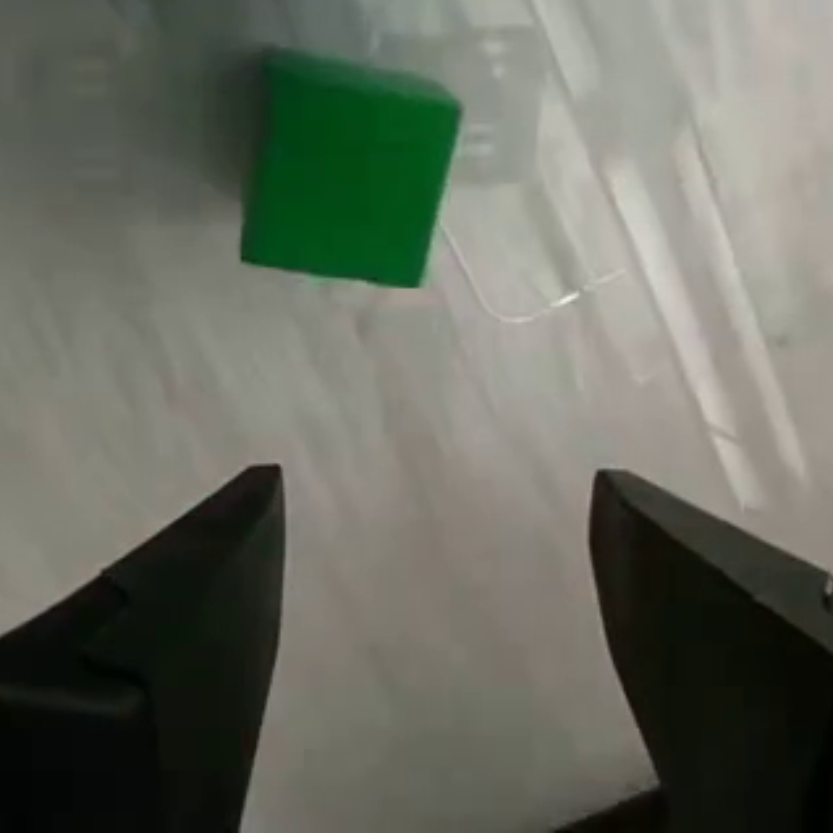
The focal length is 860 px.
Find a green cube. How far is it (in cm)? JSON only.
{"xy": [347, 166], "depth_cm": 13.4}
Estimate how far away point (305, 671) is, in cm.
22.5
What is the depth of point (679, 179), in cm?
17.3
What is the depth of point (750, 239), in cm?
18.0
